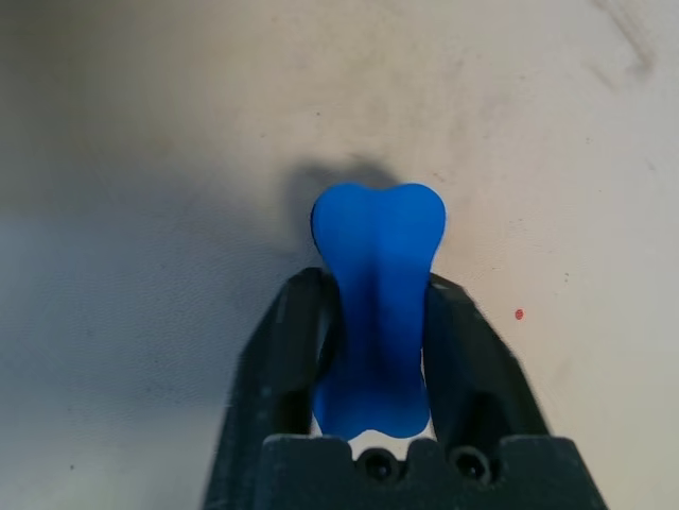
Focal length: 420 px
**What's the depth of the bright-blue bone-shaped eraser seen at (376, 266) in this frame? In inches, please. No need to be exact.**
4 in

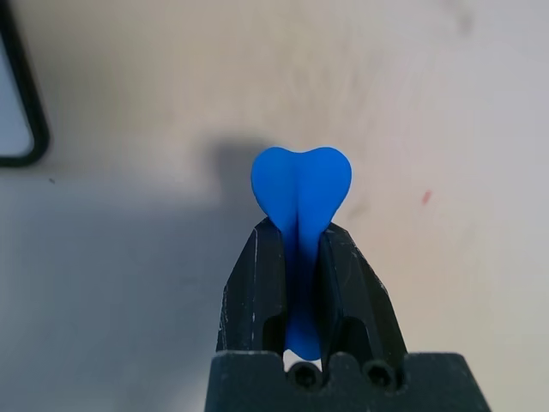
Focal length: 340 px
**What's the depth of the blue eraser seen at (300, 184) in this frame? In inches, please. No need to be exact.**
4 in

